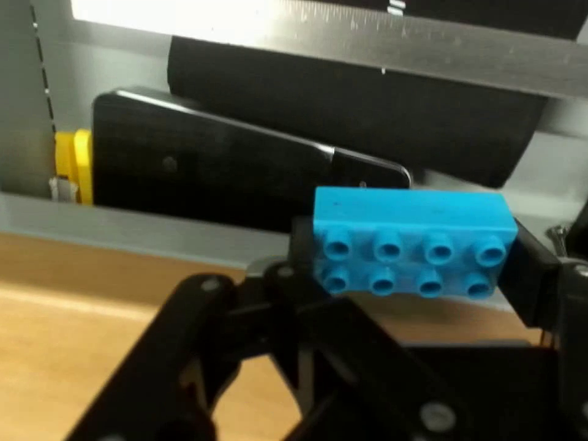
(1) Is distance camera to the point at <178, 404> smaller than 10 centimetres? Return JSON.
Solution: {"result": true}
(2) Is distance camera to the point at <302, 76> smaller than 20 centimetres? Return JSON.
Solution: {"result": false}
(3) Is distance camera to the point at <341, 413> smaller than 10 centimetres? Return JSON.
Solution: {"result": true}
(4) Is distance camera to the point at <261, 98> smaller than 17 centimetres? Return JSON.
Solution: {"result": false}
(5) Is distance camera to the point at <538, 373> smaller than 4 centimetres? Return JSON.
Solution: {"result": false}
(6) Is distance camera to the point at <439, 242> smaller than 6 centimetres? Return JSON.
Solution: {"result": false}
